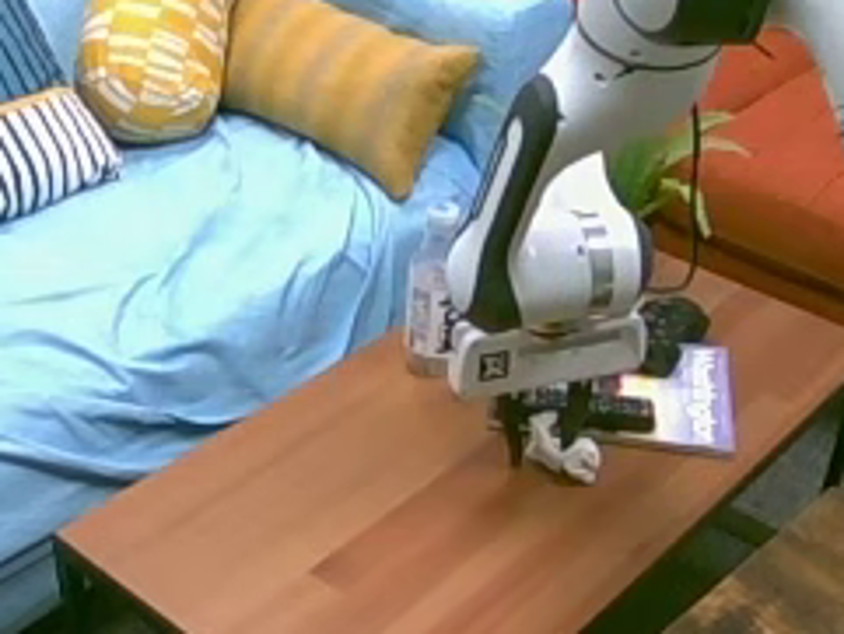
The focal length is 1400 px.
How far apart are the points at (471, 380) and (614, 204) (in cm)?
23.5
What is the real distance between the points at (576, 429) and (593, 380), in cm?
5.9
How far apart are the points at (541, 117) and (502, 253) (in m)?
0.127
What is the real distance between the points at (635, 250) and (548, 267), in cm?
8.3
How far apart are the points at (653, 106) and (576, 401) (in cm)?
44.1
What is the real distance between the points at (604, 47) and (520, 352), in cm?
39.8
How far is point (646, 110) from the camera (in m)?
1.037
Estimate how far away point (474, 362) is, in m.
1.348
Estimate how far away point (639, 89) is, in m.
1.025
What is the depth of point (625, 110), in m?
1.038
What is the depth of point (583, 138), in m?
1.058
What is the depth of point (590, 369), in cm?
138.7
